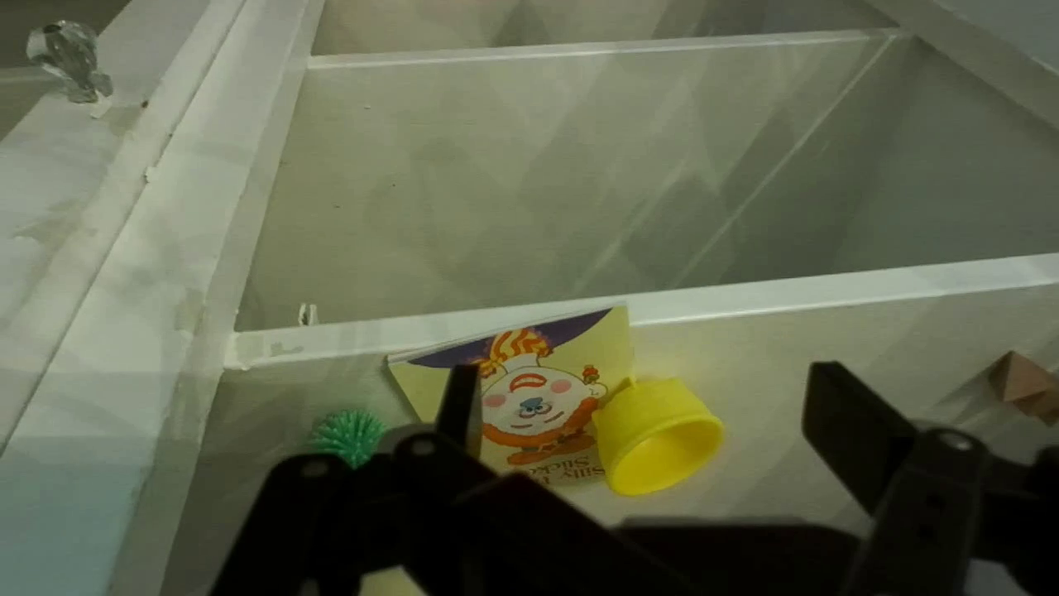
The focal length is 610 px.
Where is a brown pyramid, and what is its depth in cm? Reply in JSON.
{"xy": [1021, 382], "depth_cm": 32.5}
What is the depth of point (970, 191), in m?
0.482
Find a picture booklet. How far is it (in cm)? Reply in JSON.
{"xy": [537, 406], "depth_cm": 29.2}
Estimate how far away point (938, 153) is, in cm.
50.7
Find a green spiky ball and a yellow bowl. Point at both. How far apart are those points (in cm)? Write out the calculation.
Green spiky ball: at (349, 434), depth ≈ 26.1 cm
Yellow bowl: at (658, 434), depth ≈ 28.3 cm
Offset across the image ≈ 13.8 cm
Depth offset = 28.3 − 26.1 = 2.2 cm
Distance = √(offset across the image² + depth offset²) = √(13.8² + 2.2²) = 14.0 cm
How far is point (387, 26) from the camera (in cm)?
70.9
